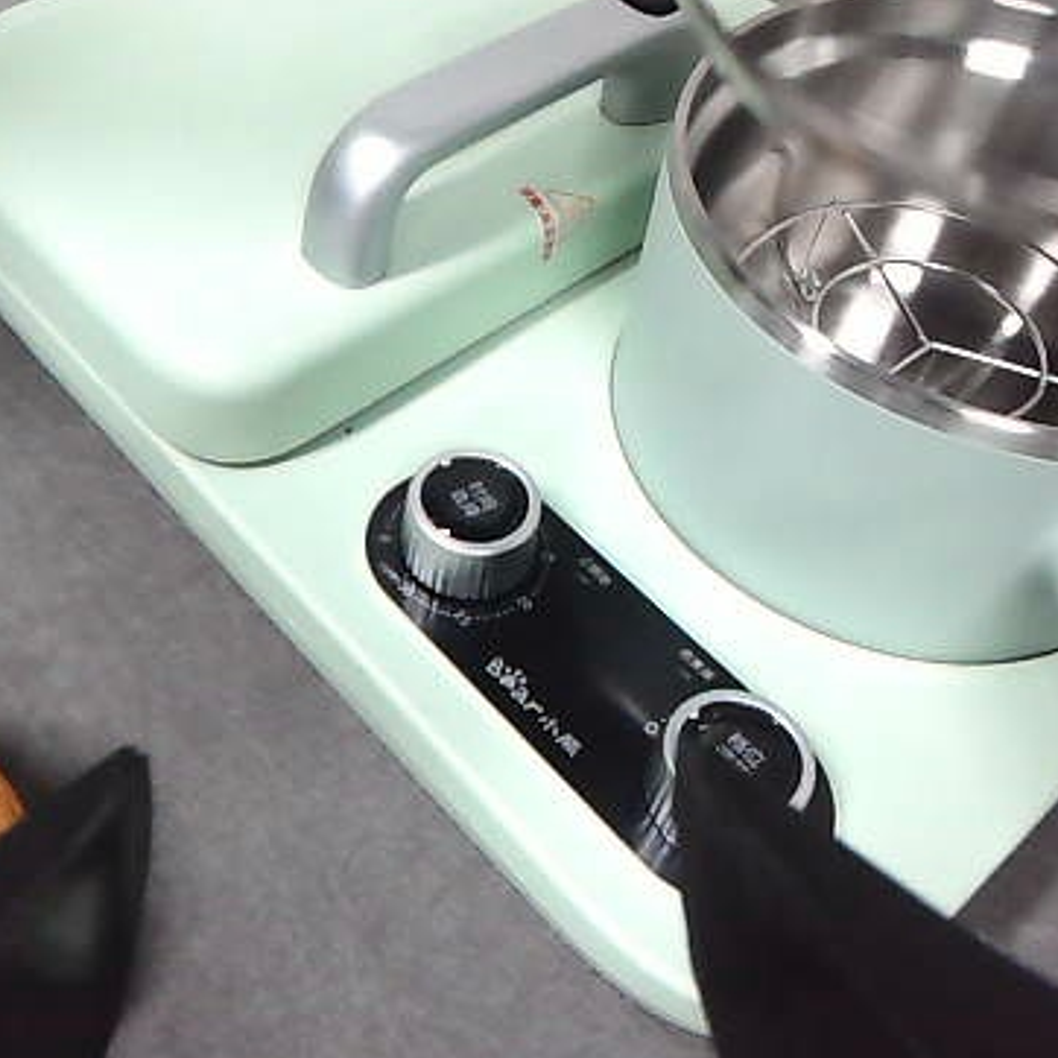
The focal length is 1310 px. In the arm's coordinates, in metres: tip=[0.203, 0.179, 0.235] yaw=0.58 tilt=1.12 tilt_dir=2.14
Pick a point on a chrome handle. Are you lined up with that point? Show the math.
Chrome handle: pixel (472, 124)
Going straight down, the gripper lands: below the image
Offset right in the image ~ 0.016 m
Offset up in the image ~ 0.227 m
Image right, in the arm's axes = (cos(yaw), sin(yaw)) = (cos(0.58), sin(0.58)) = (0.836, 0.548)
Image up, in the arm's axes = (-sin(yaw), cos(yaw)) = (-0.548, 0.836)
Move = offset right * image right + offset up * image up = 0.016 * (0.836, 0.548) + 0.227 * (-0.548, 0.836) = (-0.111, 0.199) m
Target = tip + move = (0.203, 0.179) + (-0.111, 0.199) = (0.092, 0.378) m
Length of the move = sqrt((-0.111)**2 + 0.199**2) = 0.228 m
Lined up (within 0.02 m)? 0.228 >= 0.02, so no
